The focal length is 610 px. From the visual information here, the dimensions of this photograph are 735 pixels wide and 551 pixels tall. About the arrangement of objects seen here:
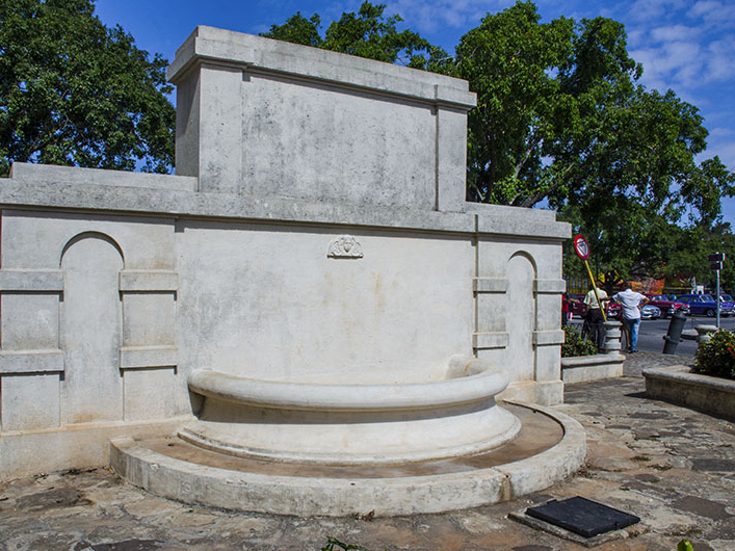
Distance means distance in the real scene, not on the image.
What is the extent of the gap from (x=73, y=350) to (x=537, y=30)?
1752cm

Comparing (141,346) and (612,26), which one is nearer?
(141,346)

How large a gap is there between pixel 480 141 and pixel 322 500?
56.7 ft

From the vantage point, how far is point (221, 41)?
5.81 meters

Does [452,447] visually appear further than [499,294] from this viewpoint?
No

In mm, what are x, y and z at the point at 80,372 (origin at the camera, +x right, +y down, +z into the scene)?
(-2514, 851, 5327)

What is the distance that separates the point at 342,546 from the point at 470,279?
4.26m

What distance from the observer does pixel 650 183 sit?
64.7 feet

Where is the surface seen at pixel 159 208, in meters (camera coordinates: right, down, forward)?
(-1.87, -0.60, 5.50)

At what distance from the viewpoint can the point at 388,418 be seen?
201 inches

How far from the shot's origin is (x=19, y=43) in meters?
14.3

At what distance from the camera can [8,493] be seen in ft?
15.6

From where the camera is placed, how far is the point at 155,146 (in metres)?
17.2

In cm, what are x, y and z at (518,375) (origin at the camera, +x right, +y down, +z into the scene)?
(191, 127, 780)

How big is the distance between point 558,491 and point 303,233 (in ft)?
10.8

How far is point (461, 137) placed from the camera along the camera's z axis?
7.25 metres

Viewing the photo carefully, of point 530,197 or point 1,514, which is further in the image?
point 530,197

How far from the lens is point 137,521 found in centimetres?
420

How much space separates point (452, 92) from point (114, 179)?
3.84 metres

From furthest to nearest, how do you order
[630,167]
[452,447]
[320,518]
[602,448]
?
1. [630,167]
2. [602,448]
3. [452,447]
4. [320,518]

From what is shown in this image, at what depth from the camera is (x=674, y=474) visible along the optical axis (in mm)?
5535

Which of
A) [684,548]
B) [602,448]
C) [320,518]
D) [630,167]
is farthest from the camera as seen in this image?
[630,167]

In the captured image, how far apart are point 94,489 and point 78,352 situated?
1181 millimetres
